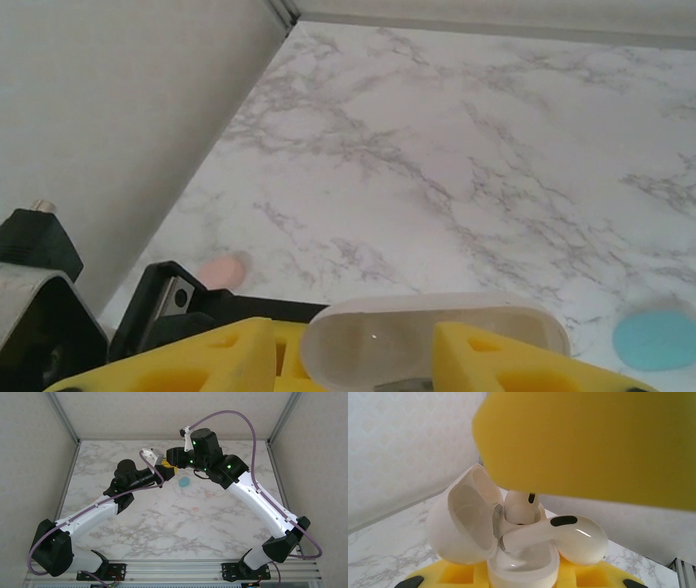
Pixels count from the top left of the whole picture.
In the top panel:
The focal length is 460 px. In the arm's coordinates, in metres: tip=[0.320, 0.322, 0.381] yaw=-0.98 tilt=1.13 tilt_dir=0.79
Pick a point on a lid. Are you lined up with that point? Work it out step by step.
Lid: at (387, 330)
Where the gripper would land, going straight down: (385, 352)
Gap right in the image ≈ 0.002 m
Gap up in the image ≈ 0.005 m
Image right, in the arm's axes = (cos(yaw), sin(yaw)) = (cos(-0.98), sin(-0.98)) = (0.557, -0.830)
Image up, in the arm's axes = (-sin(yaw), cos(yaw)) = (0.830, 0.557)
Move = gap right × image right + gap up × image up = 0.002 × (0.557, -0.830) + 0.005 × (0.830, 0.557) = (0.005, 0.001) m
Target = tip + move = (0.320, 0.322) + (0.005, 0.001) = (0.325, 0.323) m
Length of the move = √(0.005² + 0.001²) = 0.005 m
Lined up (within 0.02 m)? 0.005 < 0.02, so yes
